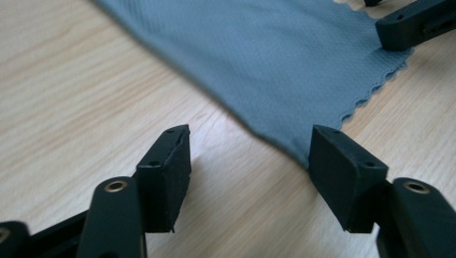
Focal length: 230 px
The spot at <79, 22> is 0.0 inches above the tabletop.
